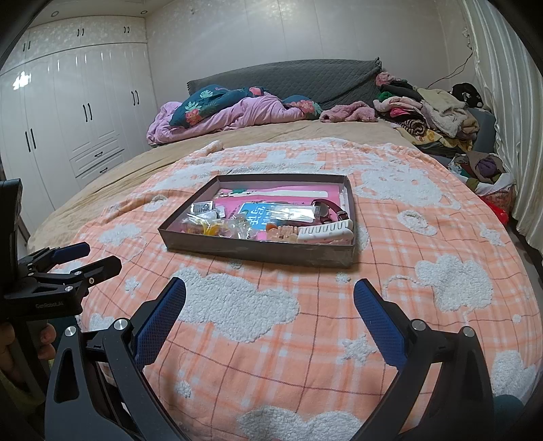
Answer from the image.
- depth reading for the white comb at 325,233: 10.0 in.
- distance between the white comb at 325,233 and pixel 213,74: 103.1 in.
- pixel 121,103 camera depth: 70.5 in.
